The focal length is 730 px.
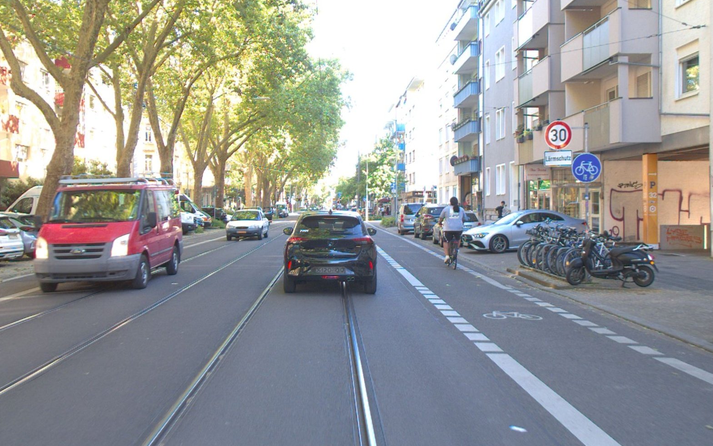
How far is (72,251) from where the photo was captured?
1350 centimetres

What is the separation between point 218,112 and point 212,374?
218 ft

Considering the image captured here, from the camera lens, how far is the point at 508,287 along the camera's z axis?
1553 centimetres

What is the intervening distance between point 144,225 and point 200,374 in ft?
25.8

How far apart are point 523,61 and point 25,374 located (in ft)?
111

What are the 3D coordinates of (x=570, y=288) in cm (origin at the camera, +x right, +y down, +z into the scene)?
(438, 128, 1512)

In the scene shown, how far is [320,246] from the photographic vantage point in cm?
1249

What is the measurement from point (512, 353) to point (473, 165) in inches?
1840

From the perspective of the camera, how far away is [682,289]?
46.4 feet

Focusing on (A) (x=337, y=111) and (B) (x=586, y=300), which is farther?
(A) (x=337, y=111)

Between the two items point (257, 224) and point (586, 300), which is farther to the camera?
point (257, 224)

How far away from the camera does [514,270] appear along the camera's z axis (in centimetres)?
1911

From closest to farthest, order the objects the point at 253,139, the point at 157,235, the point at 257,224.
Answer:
the point at 157,235
the point at 257,224
the point at 253,139

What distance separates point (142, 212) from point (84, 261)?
6.82ft

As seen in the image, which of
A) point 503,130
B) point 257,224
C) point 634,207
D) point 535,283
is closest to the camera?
point 535,283

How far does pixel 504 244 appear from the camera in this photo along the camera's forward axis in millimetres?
26030

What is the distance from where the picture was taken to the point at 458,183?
202ft

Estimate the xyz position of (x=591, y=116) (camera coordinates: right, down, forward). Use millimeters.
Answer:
(8529, -3688, 26777)

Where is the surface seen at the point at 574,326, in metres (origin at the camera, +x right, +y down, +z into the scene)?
(3.05, 1.38, 10.36)

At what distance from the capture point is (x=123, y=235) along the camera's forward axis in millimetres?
13649

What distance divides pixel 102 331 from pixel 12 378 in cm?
247

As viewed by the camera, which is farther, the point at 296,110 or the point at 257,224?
the point at 296,110

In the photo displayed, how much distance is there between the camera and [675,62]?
23378mm
